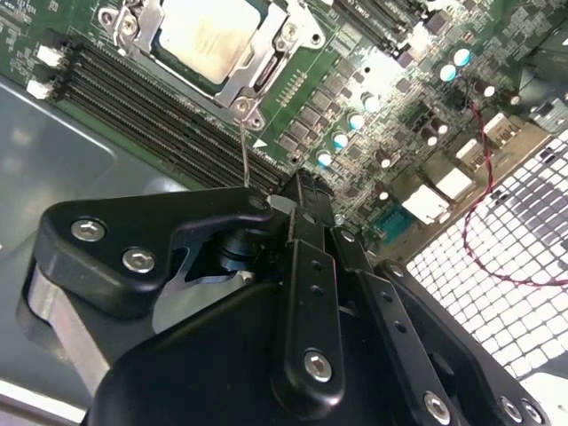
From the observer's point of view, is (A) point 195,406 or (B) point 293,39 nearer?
(A) point 195,406

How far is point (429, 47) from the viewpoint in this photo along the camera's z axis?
0.598 ft

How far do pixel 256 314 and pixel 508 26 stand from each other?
19.5 cm

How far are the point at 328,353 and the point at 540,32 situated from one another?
20.3 cm

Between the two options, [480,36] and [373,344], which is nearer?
[373,344]

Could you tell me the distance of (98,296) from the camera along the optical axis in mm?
66

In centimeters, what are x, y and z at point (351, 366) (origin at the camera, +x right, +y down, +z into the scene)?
(1.4, 3.2, 7.4)

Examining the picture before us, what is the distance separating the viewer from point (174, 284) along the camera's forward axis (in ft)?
0.299

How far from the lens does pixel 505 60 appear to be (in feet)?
0.604

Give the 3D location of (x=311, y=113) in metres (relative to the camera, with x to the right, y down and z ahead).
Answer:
(0.016, -0.055, 0.196)

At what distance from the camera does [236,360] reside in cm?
6.4

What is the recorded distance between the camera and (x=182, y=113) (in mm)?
204

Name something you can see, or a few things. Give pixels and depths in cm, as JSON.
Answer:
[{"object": "pale silver square cpu", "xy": [209, 36], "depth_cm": 17.7}]

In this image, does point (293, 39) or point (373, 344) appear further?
point (293, 39)

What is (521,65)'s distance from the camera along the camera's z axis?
185 millimetres

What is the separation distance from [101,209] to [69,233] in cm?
1.1

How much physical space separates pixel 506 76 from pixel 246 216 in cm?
17.2

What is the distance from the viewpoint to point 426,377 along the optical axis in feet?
0.231
